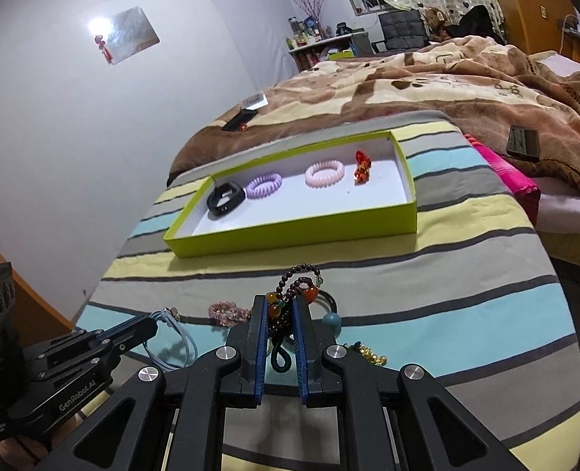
[request] What distance separates point (193, 75) from the camera?
[reply] 1.474 metres
[request] Give the depth of point (287, 320) relative to the camera.
[reply] 0.119 metres
[request] I'm trying to figure out if point (208, 291) or point (253, 425) is closer to the camera. Which?
[reply] point (253, 425)
[request] From this vantage point, how far off is point (325, 366)?
[reply] 0.073 metres
